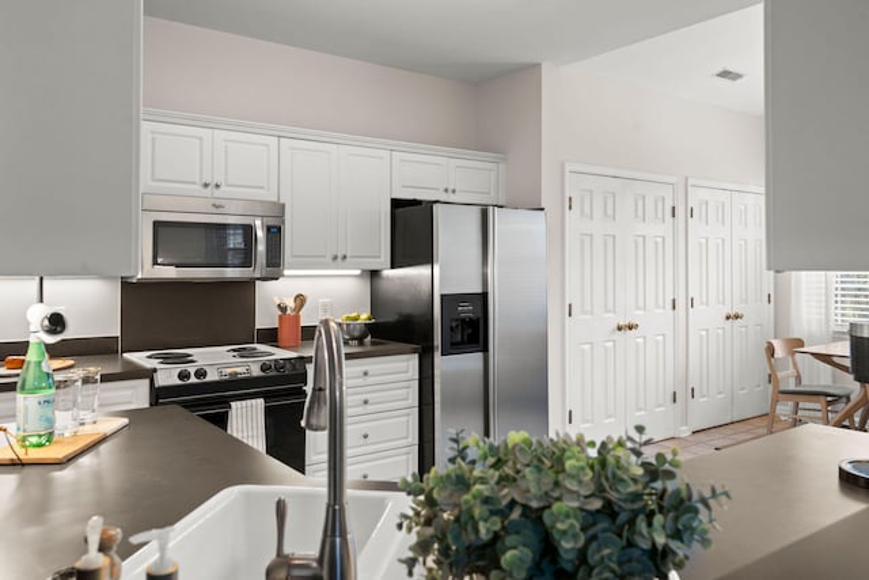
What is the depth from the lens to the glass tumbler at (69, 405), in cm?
181.0
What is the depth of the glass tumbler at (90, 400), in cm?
189.7
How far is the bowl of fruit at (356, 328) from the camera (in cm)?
410.5
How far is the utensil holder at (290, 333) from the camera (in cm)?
407.0
